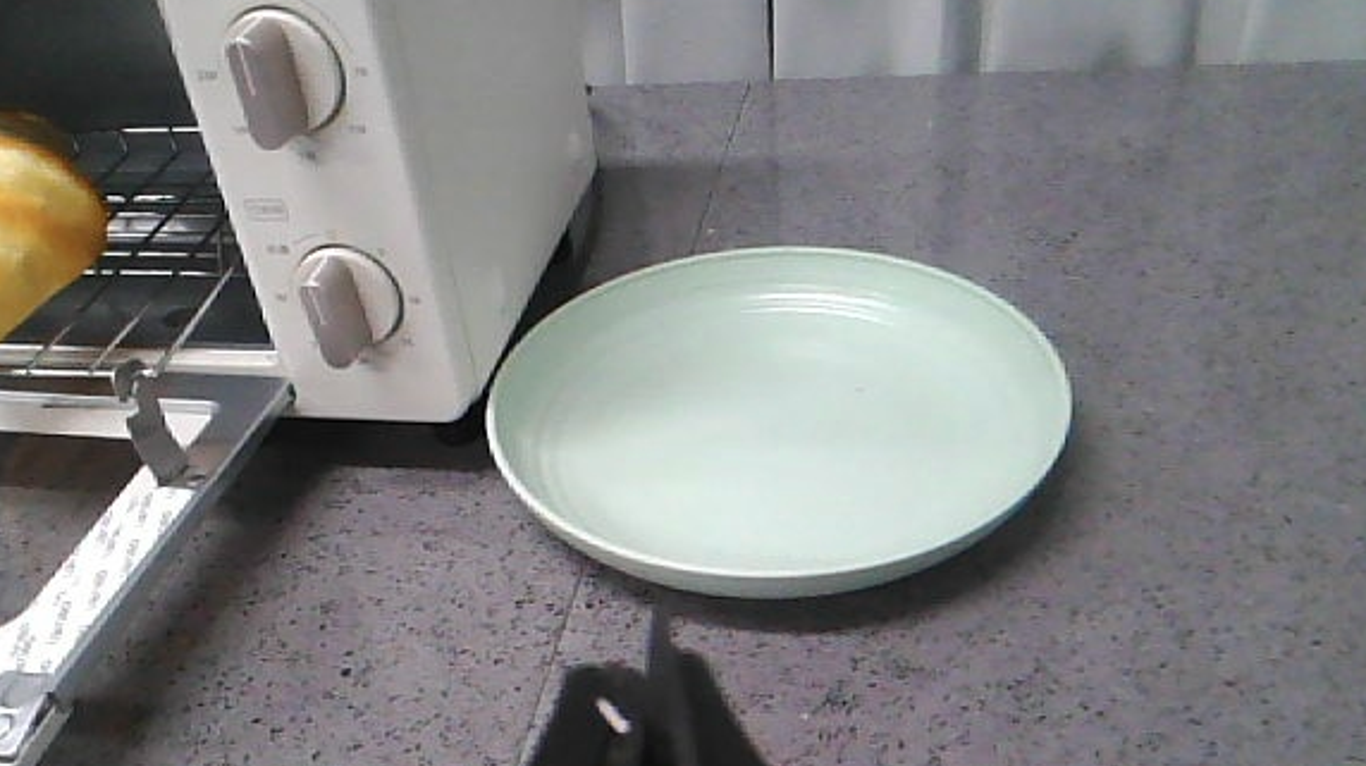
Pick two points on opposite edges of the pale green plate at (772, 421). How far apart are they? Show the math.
Real size ≈ 18.9 cm
Opposite edges: (488, 422), (1068, 422)
Size in pixels = 1068 − 488 = 580 px
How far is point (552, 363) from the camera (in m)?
0.44
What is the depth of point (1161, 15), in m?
0.65
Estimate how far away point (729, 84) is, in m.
0.71
